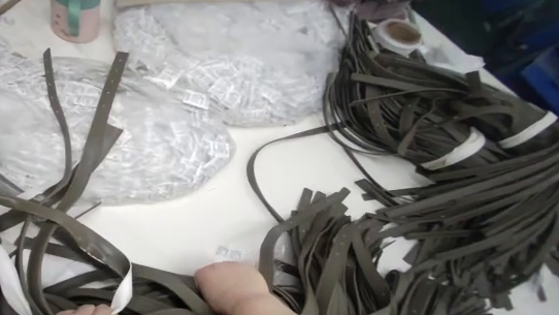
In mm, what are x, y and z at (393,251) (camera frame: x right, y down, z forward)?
(231, 268, 764)

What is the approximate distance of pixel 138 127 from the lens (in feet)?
1.578

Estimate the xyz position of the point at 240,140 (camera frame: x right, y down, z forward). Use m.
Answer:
(-0.082, -0.047, 0.674)

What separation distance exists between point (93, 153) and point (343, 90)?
0.595m

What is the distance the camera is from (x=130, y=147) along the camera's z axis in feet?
1.565

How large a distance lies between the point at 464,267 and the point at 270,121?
604 millimetres

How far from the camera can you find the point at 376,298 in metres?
0.514

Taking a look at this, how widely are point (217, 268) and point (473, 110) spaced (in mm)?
684

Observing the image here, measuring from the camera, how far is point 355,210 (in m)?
0.770

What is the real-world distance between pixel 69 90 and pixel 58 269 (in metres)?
0.375

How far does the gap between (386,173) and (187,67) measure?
563 mm

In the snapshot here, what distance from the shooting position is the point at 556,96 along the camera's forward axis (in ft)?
7.547

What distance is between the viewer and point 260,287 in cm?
40.5

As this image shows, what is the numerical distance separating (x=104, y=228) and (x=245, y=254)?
259 millimetres

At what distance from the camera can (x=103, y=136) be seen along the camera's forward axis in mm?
449

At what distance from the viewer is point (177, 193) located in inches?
20.79

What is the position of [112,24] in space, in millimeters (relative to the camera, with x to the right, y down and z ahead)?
(-328, -351, 620)

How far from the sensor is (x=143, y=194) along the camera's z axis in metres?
0.491
